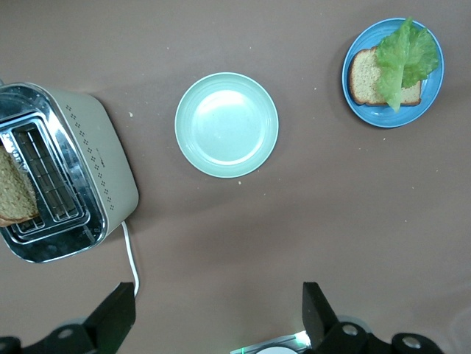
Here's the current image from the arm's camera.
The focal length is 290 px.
Q: Suppose the toaster and a cup placed at the exact middle of the image trade positions. Which way does the cup travel, right or left? Format: JSON
A: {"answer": "left"}
Q: Nudging the toaster sideways with fingers on its right side in the camera's view: toward the gripper or away from the gripper? Format: JSON
A: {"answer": "away from the gripper"}
